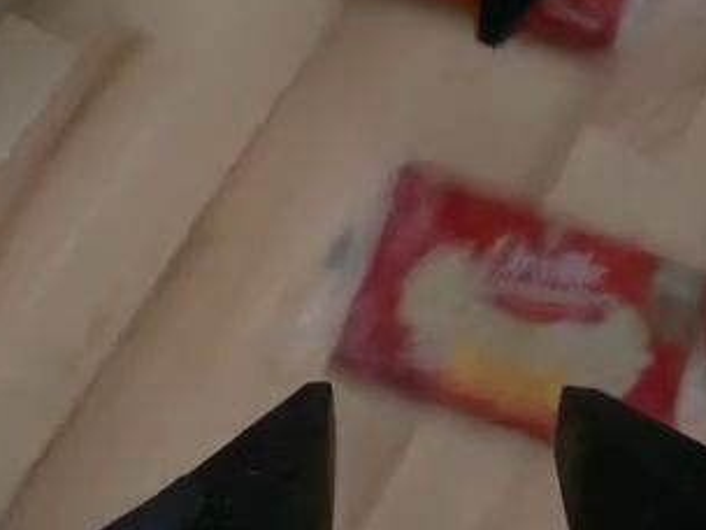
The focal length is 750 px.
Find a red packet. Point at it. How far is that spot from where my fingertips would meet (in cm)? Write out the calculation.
Where the fingertips would meet: at (456, 420), depth ≈ 11.0 cm
Red packet: at (512, 305), depth ≈ 37.0 cm
Forward = object depth - fingertip depth = 37.0 - 11.0 = 26.0 cm
Right of the fingertips ≈ 5.1 cm
Down from the fingertips ≈ -1.1 cm
Total distance = sqrt(forward^2 + right^2 + down^2) = sqrt(26.0^2 + 5.1^2 + (-1.1)^2) = 26.5 cm
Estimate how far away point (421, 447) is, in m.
0.35
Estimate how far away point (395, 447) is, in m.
0.35
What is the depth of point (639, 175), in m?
0.39
